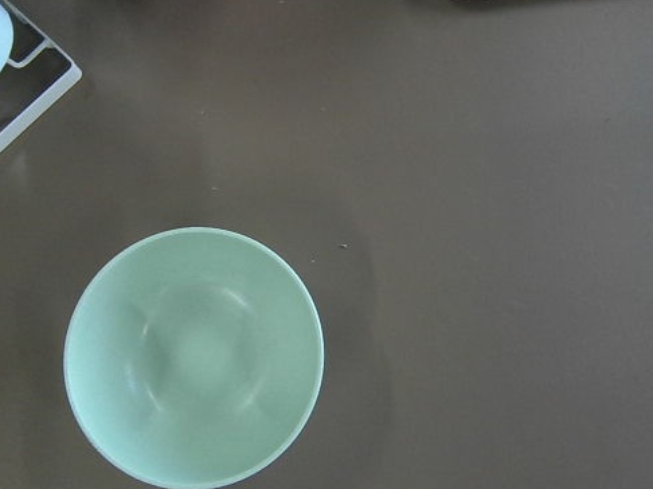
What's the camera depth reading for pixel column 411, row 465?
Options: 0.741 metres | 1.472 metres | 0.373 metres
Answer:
0.373 metres
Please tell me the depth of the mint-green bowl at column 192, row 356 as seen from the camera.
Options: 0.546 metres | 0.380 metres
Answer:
0.380 metres
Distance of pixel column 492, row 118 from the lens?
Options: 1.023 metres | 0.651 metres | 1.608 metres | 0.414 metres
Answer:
0.414 metres
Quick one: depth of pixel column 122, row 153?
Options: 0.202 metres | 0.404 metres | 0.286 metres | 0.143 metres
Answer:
0.404 metres
